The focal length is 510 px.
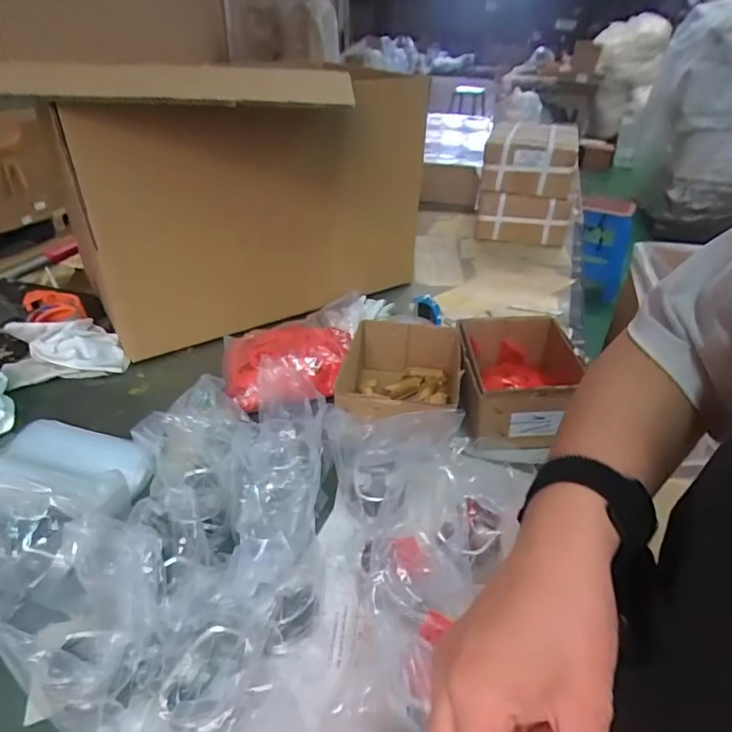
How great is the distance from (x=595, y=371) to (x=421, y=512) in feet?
1.006

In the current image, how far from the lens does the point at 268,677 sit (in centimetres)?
44.1

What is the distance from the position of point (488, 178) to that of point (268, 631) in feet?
3.603

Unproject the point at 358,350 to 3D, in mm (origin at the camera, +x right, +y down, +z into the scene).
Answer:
(-11, -22, 740)

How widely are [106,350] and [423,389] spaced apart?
20.33 inches

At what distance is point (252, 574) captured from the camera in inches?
17.46

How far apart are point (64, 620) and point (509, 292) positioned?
34.95 inches

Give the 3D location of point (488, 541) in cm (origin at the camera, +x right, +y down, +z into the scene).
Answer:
(11.9, 17.1, 49.9)

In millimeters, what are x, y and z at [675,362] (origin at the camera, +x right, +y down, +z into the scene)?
(191, -2, 316)

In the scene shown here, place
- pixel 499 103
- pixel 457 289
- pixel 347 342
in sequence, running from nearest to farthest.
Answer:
1. pixel 347 342
2. pixel 457 289
3. pixel 499 103

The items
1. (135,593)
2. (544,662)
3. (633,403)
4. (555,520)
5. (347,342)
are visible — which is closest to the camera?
(544,662)

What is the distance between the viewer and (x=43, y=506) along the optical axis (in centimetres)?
49.0

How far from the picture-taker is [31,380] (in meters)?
0.768

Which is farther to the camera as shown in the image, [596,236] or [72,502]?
[596,236]

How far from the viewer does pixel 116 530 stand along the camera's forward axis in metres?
0.486

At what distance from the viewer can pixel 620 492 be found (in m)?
0.266

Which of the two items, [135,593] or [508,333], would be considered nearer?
[135,593]

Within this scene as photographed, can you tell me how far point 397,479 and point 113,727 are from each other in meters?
0.334

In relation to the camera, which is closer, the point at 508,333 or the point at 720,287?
the point at 720,287

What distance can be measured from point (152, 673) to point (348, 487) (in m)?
0.251

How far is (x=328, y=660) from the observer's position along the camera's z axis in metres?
0.458

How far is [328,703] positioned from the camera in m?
0.426

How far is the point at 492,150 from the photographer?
47.78 inches
